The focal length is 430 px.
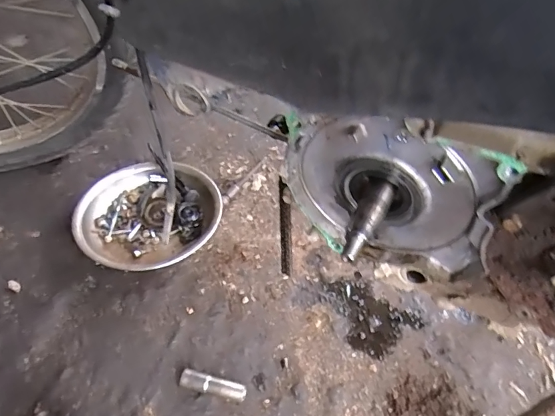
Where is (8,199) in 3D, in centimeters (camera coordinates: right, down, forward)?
(-45.5, -1.3, 72.7)

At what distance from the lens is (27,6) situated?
0.521 m

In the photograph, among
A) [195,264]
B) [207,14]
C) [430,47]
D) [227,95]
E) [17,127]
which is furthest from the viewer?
[17,127]

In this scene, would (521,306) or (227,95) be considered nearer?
(227,95)

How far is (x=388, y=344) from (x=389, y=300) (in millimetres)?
61

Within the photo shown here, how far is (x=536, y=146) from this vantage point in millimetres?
212

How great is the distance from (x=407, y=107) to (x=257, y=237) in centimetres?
48.2

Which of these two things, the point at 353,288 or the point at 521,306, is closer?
the point at 521,306

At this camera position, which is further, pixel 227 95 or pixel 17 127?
pixel 17 127

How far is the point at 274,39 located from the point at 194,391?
452 mm

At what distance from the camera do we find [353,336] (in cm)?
54.9

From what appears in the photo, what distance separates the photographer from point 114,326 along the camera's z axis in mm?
561

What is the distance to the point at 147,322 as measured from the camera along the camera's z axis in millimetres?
563

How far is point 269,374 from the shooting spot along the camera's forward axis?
0.525 m

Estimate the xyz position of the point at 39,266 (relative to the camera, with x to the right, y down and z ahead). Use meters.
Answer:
(-0.347, 0.085, 0.627)

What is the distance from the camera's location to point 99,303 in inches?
23.25

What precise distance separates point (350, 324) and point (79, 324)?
1.187 ft

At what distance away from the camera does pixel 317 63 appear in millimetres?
181

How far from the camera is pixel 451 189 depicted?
9.88 inches

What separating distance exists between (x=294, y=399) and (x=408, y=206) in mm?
329

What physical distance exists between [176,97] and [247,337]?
0.389m

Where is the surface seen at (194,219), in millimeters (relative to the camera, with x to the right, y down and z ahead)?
(-128, 18, 660)

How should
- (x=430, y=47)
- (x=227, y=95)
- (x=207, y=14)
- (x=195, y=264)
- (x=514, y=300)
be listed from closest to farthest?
(x=430, y=47) → (x=207, y=14) → (x=227, y=95) → (x=514, y=300) → (x=195, y=264)
